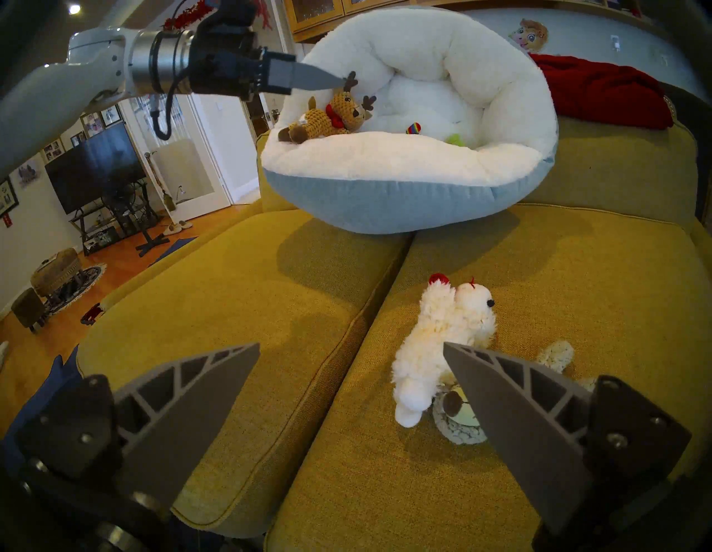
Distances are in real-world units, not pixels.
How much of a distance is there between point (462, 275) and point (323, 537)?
1.135ft

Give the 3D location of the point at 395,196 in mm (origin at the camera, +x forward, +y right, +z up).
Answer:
(352, 57, 101)

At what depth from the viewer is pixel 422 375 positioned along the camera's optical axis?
212mm

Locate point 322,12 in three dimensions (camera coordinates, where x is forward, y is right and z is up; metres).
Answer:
(1.488, -0.186, 1.700)

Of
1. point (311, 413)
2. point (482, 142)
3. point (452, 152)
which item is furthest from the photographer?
point (482, 142)

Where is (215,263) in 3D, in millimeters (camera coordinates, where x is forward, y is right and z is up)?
(576, -298, 22)

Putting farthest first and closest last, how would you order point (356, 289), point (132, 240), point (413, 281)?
1. point (132, 240)
2. point (356, 289)
3. point (413, 281)

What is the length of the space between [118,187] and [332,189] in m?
4.209

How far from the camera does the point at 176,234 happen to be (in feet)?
9.849

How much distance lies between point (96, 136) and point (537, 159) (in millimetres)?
4574

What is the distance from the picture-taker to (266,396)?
12.06 inches

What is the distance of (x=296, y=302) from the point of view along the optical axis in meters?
0.418

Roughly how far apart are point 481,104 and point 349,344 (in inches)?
20.09

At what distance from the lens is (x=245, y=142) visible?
349.2 centimetres

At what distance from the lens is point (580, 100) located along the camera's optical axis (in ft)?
1.450

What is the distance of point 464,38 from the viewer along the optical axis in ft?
1.228

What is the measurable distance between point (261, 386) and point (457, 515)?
241 millimetres

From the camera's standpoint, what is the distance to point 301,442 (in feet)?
0.962

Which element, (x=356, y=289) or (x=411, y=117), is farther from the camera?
(x=411, y=117)

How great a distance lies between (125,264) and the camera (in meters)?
2.641

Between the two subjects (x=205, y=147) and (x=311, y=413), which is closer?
(x=311, y=413)

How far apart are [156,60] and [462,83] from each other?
489 mm

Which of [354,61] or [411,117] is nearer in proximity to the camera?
[354,61]
